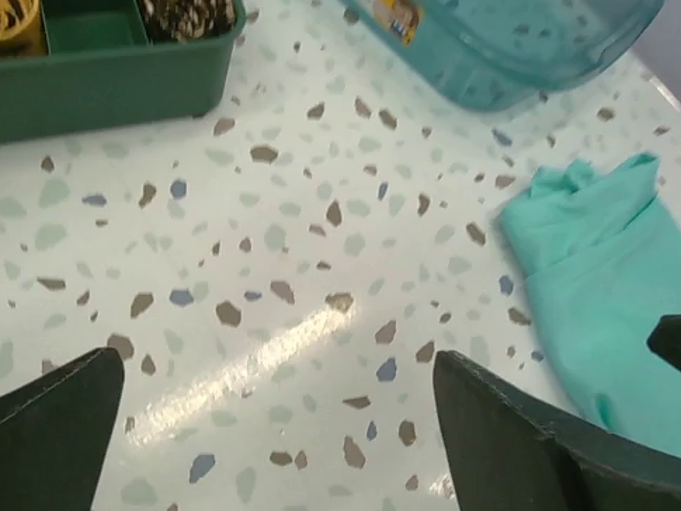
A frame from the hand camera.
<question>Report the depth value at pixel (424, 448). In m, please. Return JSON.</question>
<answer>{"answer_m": 0.355}</answer>
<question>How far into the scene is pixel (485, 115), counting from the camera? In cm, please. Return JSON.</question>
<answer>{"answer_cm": 49.0}</answer>
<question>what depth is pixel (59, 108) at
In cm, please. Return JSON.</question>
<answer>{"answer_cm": 34.7}</answer>
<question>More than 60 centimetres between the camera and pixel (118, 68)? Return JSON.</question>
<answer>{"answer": false}</answer>
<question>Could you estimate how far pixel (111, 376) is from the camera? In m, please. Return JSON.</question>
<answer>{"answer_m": 0.136}</answer>
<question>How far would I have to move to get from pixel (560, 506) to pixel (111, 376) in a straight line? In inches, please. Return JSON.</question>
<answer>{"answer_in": 4.2}</answer>
